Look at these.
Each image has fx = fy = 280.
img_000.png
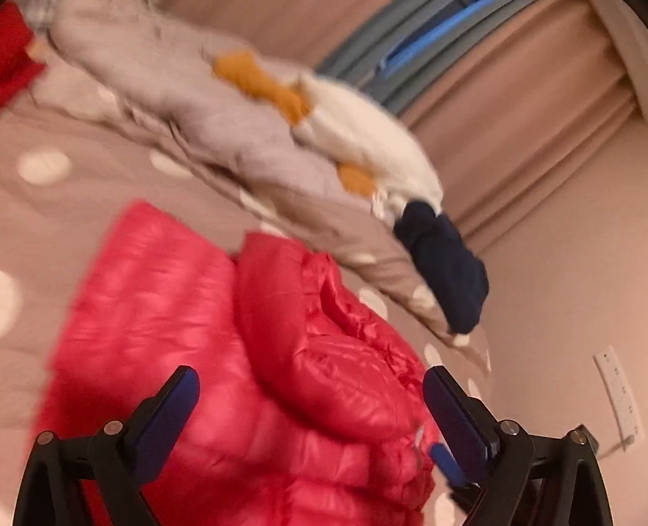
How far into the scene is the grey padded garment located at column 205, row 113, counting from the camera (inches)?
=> 13.6
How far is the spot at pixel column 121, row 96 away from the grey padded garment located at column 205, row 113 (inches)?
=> 6.7
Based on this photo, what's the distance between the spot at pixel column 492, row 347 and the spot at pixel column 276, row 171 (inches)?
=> 44.9
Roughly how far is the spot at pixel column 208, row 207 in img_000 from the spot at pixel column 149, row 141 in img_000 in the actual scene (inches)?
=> 5.7
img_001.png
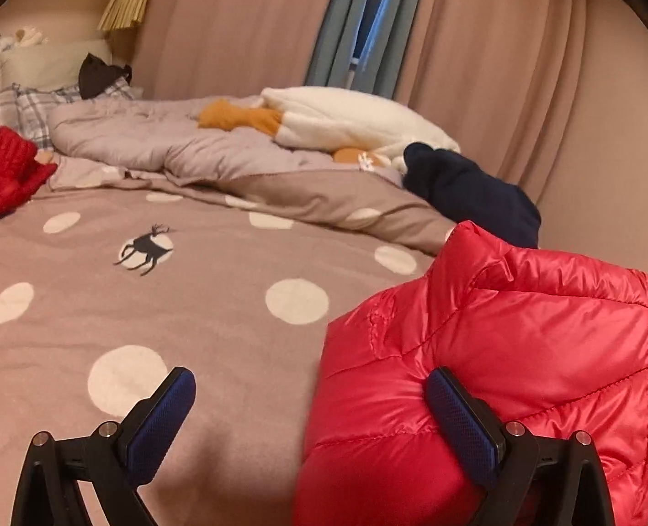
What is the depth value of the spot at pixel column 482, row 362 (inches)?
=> 3.8
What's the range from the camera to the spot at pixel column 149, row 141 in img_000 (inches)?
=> 12.4
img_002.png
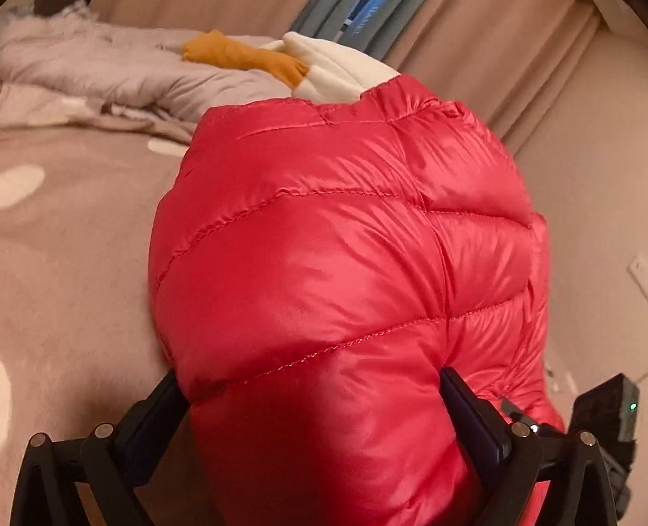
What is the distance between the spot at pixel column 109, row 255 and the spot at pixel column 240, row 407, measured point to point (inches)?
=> 5.0
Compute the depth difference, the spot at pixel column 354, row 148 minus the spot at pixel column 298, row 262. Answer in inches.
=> 0.8
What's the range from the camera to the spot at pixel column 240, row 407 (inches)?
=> 2.6
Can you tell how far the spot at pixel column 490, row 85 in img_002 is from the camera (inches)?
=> 35.5
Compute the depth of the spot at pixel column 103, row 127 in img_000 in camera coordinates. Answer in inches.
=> 10.6
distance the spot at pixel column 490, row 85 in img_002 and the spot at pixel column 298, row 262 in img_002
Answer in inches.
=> 53.9
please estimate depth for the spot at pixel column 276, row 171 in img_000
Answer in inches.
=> 14.8
